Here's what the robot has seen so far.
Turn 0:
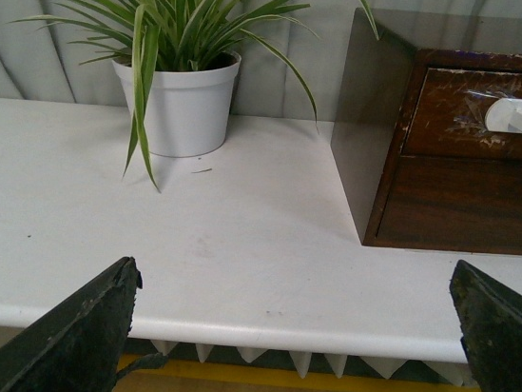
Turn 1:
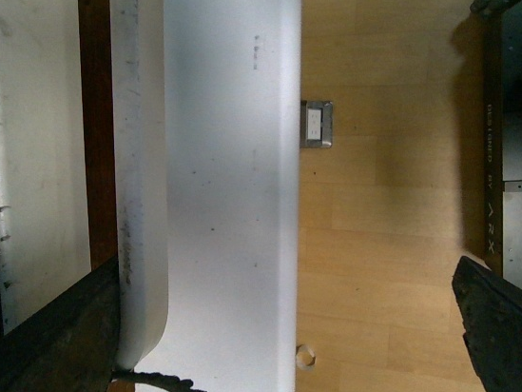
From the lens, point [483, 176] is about 88.0 centimeters away.
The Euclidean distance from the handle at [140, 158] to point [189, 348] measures 23.5 centimeters.
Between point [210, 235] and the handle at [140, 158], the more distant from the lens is point [210, 235].
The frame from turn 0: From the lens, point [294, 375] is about 105.2 centimeters away.
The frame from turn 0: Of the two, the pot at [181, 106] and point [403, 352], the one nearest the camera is point [403, 352].
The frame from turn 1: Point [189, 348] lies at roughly 28.1 centimeters from the camera.
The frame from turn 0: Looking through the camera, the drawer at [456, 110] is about 32.8 centimeters away.
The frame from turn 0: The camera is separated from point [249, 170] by 54.3 centimeters.
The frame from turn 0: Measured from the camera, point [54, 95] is 69.9 centimeters away.
